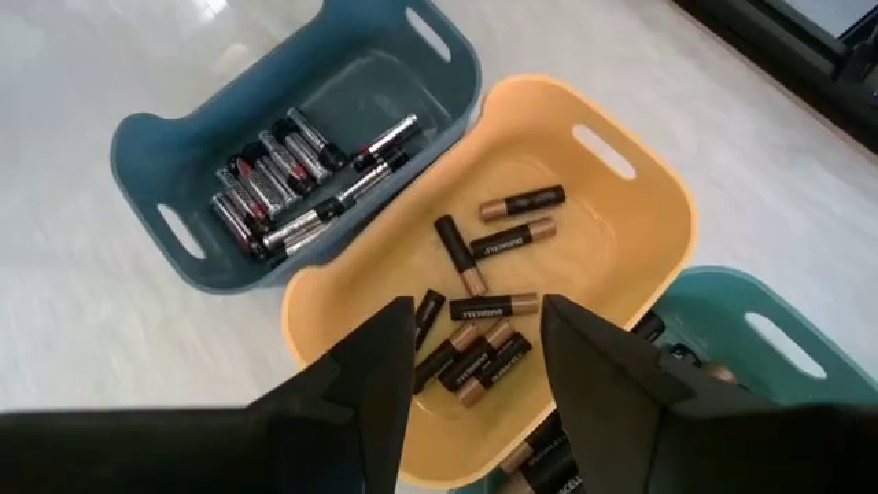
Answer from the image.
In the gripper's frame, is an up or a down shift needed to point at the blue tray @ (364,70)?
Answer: up
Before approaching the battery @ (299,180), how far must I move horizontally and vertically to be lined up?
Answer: 8.5 centimetres to the left, 0.4 centimetres up
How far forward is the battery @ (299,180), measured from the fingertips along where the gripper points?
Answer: 13.8 centimetres
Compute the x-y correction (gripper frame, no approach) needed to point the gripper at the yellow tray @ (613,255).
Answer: 7.6 centimetres to the right, 2.6 centimetres down
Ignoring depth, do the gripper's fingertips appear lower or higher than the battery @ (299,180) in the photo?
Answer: lower
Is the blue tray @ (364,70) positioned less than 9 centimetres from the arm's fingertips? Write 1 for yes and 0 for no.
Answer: 0
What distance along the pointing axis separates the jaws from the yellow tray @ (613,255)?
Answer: 10.7 centimetres
